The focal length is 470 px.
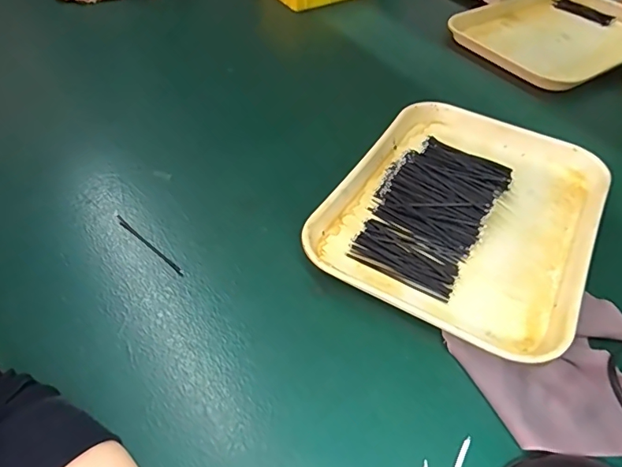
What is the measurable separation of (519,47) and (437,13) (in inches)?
5.86

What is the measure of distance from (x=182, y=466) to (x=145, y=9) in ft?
2.533

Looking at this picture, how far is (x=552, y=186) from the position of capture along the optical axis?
500 mm

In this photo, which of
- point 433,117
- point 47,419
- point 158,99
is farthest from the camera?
point 158,99

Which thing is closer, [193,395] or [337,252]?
[193,395]

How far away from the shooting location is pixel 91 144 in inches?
34.98

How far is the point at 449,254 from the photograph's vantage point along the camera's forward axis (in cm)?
42.3

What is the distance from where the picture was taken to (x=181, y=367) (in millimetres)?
341

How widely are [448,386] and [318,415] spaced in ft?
0.328

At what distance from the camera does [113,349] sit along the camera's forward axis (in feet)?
1.150

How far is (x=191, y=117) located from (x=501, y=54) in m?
0.583

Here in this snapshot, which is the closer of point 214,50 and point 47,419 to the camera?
point 47,419

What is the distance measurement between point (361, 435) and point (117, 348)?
19.1cm

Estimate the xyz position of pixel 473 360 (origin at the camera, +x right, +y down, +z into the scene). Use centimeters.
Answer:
(12.3, 9.7, 35.8)

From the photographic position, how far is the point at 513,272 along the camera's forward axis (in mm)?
415

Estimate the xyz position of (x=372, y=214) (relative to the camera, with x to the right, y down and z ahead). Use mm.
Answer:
(59, -18, 454)

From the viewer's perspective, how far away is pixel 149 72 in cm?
87.2

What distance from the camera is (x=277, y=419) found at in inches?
12.61

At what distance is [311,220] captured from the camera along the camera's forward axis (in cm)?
41.7

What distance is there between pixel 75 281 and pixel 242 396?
0.188 m

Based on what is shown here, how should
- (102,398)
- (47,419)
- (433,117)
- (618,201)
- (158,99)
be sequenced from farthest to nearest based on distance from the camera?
1. (158,99)
2. (618,201)
3. (433,117)
4. (102,398)
5. (47,419)

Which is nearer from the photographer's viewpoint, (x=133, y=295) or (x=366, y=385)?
(x=366, y=385)

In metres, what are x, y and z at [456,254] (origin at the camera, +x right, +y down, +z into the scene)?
(0.131, 0.019, 0.424)
